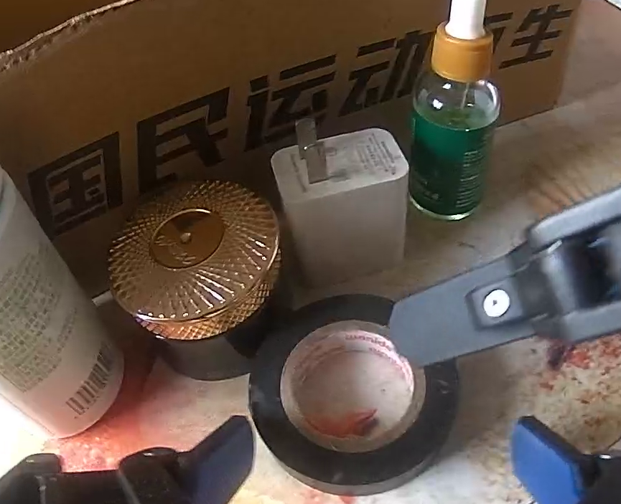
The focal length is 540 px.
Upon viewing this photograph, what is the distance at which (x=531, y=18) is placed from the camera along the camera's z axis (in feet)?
0.70

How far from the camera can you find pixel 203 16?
156 millimetres

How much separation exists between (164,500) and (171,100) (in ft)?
0.44

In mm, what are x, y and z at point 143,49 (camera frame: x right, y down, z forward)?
(-53, -64, 155)

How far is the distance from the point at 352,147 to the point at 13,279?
122mm

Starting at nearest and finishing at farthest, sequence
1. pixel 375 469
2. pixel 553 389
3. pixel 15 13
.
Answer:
pixel 375 469, pixel 553 389, pixel 15 13

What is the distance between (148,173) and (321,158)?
0.07 metres

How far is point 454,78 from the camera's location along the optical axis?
0.18 metres

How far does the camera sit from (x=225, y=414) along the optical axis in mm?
184

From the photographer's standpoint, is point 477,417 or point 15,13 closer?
point 477,417

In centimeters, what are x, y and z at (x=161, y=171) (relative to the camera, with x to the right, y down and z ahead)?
(-5.6, -3.0, 19.3)

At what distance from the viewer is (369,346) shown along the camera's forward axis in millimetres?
185

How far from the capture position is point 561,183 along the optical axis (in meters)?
0.24

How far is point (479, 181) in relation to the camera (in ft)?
0.71

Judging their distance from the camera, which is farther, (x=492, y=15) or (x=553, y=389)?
(x=492, y=15)

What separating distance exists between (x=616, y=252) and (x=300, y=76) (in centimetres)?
14.1

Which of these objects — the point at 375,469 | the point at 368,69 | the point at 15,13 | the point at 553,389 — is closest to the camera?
the point at 375,469

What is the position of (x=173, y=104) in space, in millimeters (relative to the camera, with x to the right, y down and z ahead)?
(-48, -51, 175)

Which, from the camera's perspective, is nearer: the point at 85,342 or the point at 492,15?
the point at 85,342

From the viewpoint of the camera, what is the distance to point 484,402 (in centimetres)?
17.6

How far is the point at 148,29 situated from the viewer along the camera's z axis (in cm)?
15.0

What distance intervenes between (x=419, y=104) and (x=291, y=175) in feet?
0.19
